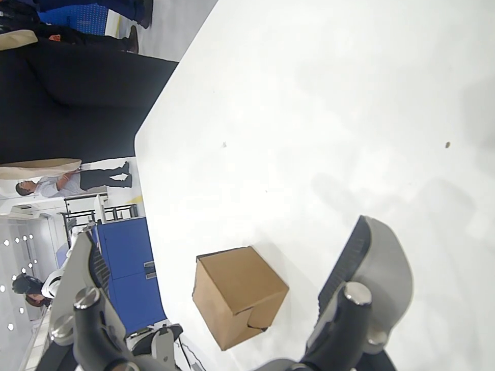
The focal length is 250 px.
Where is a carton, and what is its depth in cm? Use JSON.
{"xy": [238, 293], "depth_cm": 26.4}
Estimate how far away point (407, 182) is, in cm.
16.9
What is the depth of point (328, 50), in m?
0.200
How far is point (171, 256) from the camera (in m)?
0.610
